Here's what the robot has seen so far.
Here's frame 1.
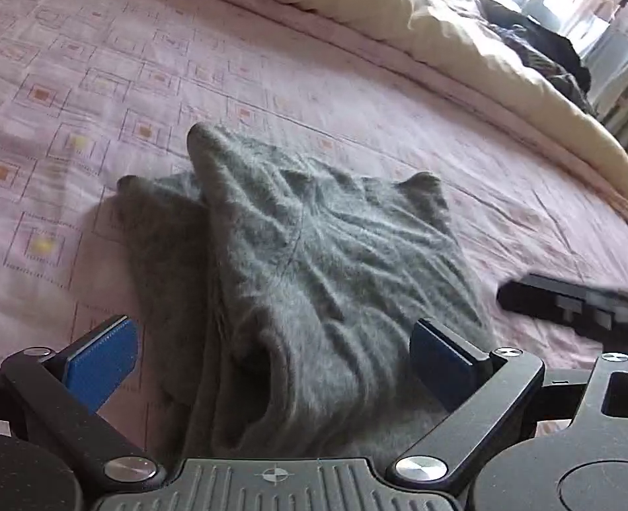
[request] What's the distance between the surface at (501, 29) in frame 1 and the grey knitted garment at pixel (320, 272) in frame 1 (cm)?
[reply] 116.2 centimetres
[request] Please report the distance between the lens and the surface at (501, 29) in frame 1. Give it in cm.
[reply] 111.3 centimetres
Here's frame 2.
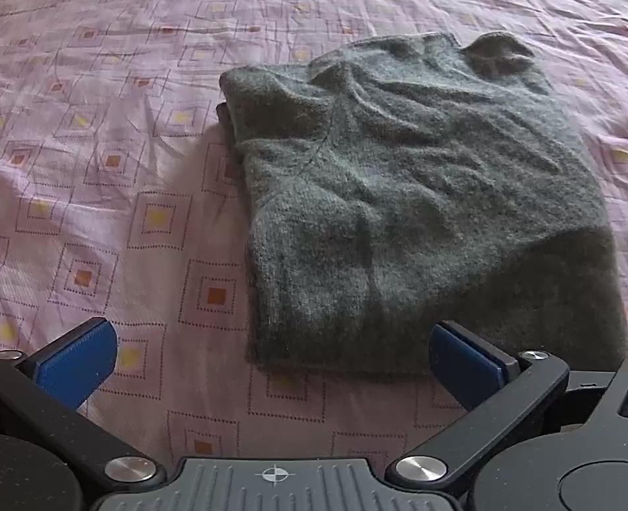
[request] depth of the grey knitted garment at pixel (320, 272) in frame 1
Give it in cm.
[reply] 23.7 centimetres
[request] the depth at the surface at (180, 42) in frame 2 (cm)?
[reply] 37.5 centimetres
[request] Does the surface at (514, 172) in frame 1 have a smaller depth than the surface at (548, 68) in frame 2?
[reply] No
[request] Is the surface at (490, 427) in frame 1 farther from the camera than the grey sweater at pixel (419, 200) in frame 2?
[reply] No
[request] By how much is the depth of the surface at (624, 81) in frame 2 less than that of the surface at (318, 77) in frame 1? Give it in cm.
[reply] 17.6 centimetres
